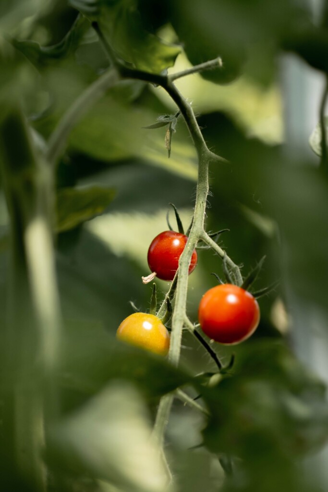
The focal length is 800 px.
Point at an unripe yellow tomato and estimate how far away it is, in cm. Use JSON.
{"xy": [145, 332], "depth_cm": 35.1}
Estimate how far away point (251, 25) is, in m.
0.25
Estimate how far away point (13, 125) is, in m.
0.45
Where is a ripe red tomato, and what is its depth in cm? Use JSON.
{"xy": [228, 313], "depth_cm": 35.1}
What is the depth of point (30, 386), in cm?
27.6
